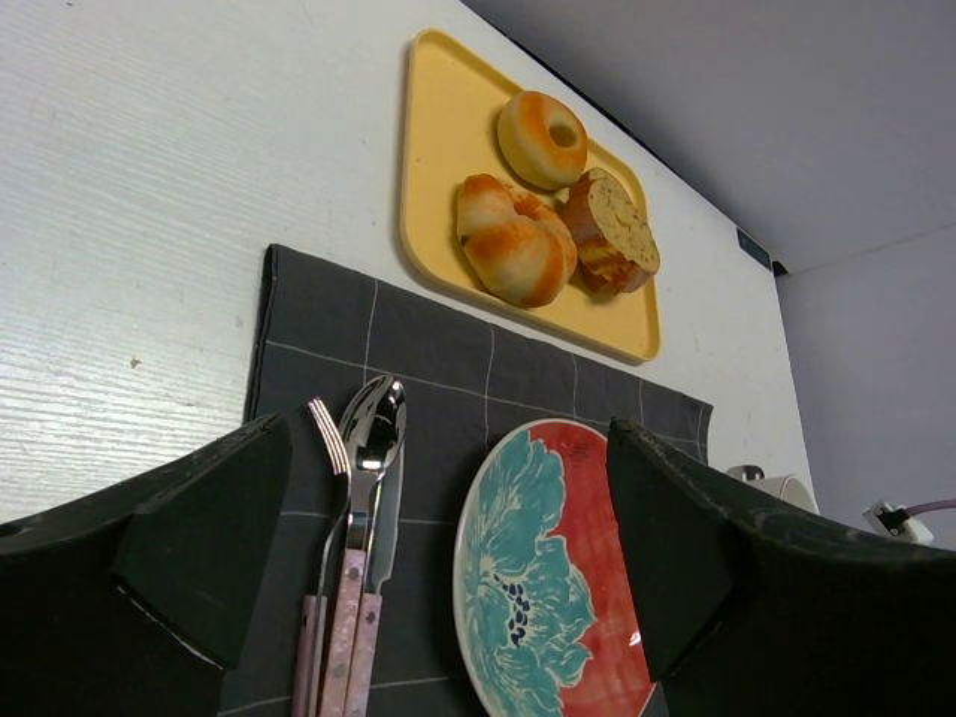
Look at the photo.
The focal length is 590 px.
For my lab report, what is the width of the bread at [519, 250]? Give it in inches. 3.7in
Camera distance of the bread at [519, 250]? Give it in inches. 16.2in
